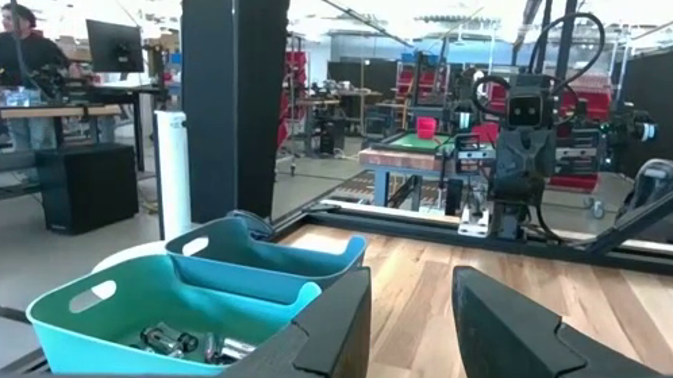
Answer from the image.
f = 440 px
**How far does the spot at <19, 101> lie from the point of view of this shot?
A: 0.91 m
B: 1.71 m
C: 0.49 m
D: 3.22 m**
D

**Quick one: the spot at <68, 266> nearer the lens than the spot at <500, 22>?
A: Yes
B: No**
A

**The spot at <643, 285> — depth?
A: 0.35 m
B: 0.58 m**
B

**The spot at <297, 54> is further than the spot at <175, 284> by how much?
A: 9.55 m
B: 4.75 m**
B

